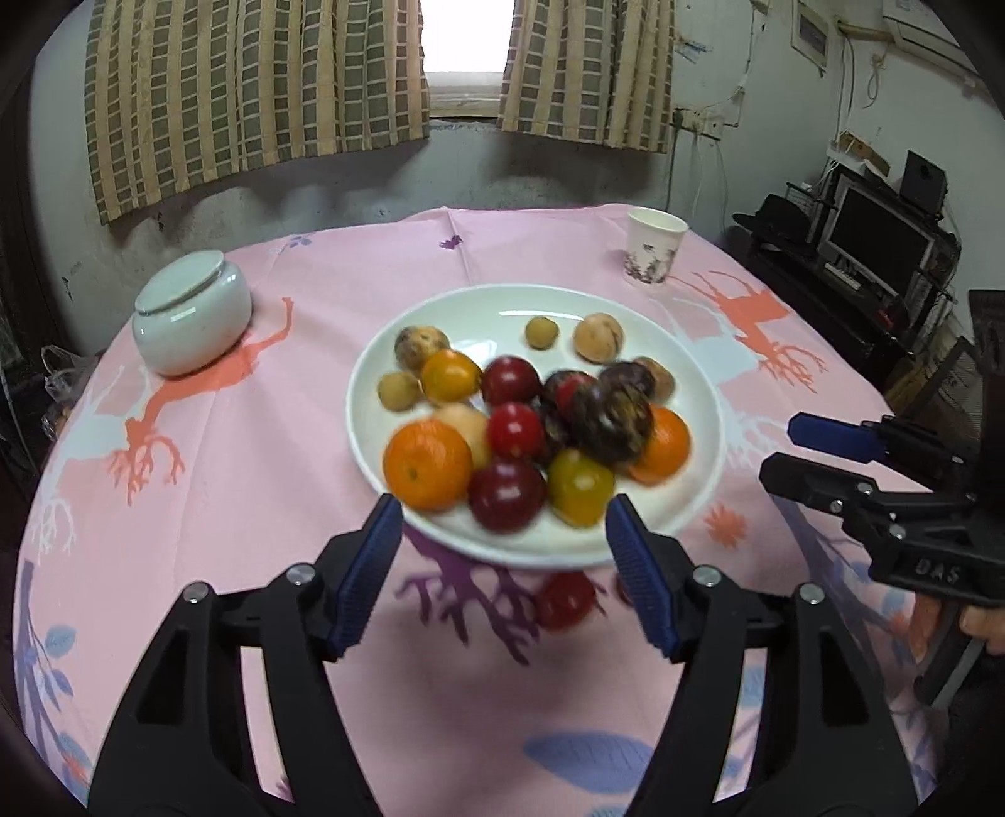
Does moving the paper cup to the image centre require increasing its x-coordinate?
no
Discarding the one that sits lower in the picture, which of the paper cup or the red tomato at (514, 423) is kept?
the paper cup
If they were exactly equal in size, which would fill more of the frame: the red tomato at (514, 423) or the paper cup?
the red tomato
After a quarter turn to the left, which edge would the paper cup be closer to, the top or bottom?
top
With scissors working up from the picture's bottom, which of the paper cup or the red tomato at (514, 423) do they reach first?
the red tomato
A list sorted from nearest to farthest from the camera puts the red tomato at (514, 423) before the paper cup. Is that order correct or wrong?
correct
